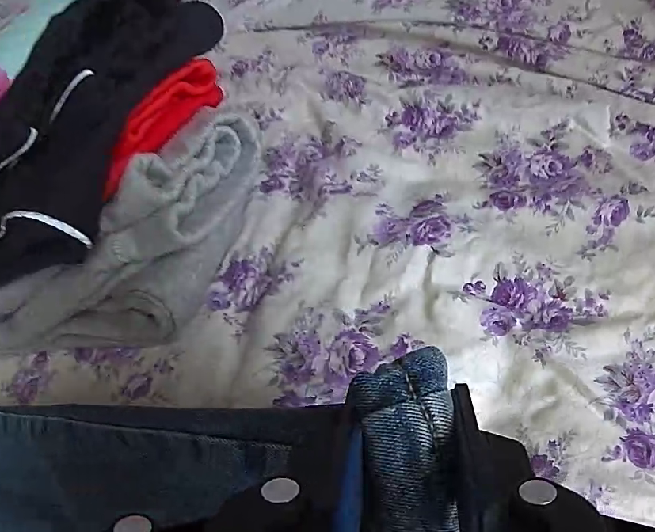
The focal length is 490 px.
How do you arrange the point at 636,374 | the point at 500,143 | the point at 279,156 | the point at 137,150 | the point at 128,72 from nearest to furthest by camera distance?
the point at 636,374
the point at 128,72
the point at 137,150
the point at 500,143
the point at 279,156

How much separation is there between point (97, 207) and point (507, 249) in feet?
0.651

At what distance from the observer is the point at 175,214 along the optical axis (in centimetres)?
23.7

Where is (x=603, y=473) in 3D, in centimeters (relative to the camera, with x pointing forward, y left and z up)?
(15.5, -10.4, -8.2)

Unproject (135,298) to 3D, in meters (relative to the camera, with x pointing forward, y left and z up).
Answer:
(0.253, 0.105, -0.017)

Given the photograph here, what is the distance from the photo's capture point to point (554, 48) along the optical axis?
300 millimetres

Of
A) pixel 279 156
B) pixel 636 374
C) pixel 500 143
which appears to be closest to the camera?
pixel 636 374

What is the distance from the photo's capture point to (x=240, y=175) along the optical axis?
286 millimetres

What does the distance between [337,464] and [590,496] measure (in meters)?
0.128

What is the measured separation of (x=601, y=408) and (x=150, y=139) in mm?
262

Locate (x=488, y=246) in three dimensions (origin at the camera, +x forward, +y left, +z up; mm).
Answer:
(234, -80, 10)

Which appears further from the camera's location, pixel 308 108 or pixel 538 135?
pixel 308 108

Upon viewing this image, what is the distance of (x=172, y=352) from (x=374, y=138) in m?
0.180

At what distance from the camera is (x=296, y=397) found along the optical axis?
218 millimetres

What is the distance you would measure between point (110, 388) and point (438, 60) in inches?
12.15

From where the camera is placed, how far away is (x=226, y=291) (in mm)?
274

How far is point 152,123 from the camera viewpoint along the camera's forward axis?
25.9cm

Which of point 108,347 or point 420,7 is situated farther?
point 420,7

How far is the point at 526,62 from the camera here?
12.04 inches

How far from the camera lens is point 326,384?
0.217 meters

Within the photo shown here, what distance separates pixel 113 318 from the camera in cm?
26.3

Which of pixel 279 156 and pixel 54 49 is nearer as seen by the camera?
pixel 54 49

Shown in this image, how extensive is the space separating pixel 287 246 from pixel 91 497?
0.568 ft
